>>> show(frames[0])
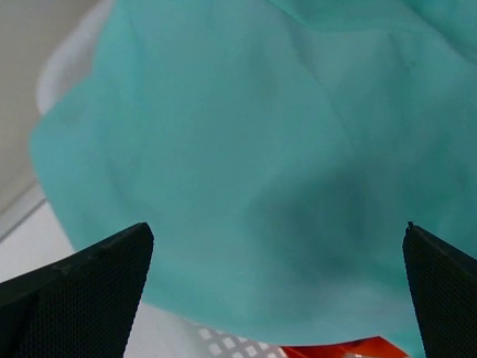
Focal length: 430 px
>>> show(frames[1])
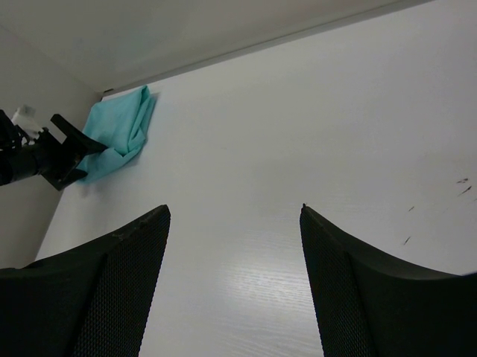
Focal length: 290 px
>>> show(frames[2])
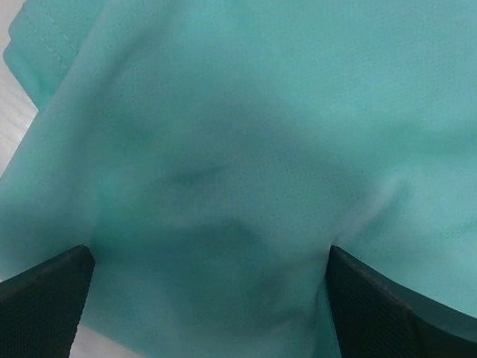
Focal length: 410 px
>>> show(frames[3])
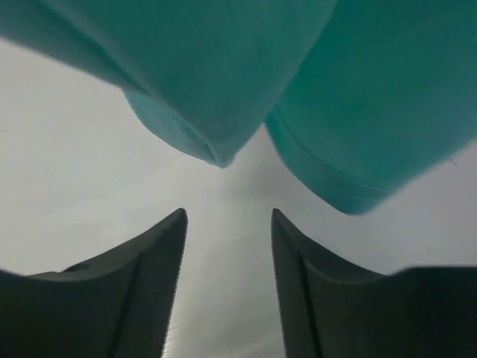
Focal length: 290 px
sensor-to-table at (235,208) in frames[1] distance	44.5 centimeters
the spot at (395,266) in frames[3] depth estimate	23.1 centimeters
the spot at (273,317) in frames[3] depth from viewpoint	20.6 centimeters
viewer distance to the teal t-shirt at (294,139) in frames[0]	19.9 centimeters
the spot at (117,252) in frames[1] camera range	9.1 centimeters
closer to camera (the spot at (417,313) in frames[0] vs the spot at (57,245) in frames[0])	the spot at (417,313) in frames[0]
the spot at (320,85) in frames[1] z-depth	46.3 centimeters
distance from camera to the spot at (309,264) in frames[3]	8.0 centimeters
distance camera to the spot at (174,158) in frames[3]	26.2 centimeters
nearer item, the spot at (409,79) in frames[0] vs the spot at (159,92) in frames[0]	the spot at (409,79) in frames[0]
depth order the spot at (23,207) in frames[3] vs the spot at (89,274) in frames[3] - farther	the spot at (23,207) in frames[3]
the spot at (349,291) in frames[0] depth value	20.2 centimeters
